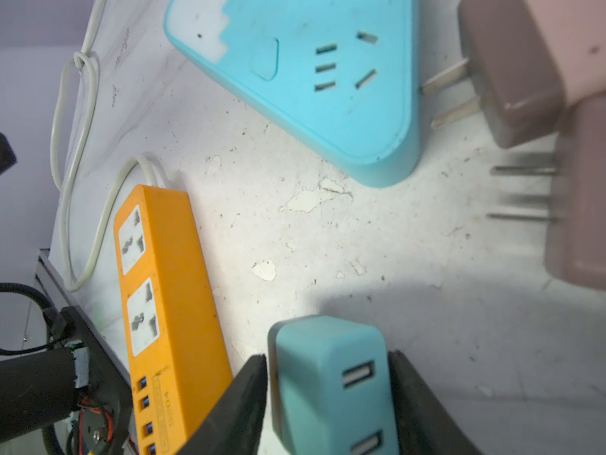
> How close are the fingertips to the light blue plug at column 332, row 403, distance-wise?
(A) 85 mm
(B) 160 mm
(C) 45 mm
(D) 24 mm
(D) 24 mm
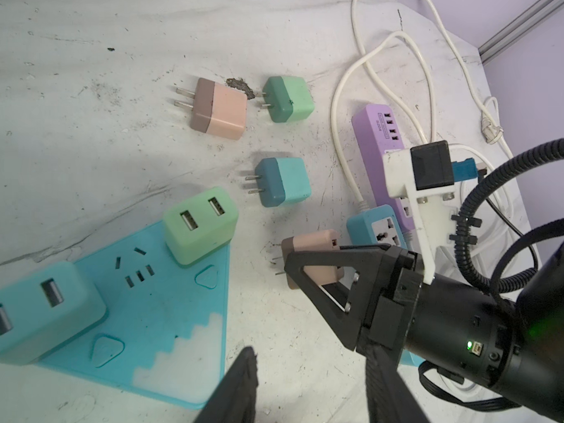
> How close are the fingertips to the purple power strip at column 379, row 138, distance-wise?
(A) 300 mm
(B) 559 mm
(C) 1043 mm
(A) 300 mm
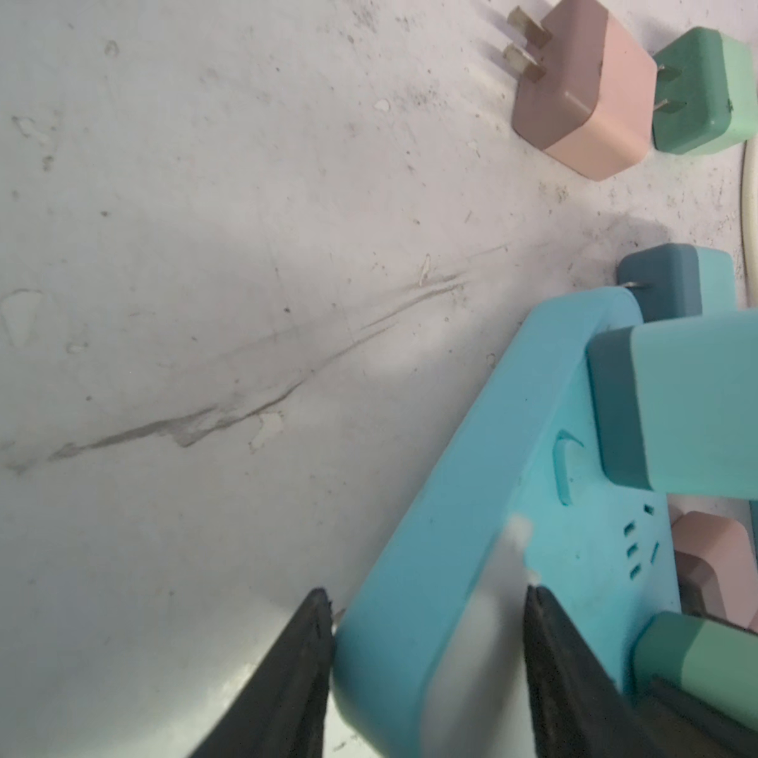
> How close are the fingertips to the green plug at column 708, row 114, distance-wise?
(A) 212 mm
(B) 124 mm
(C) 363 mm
(A) 212 mm
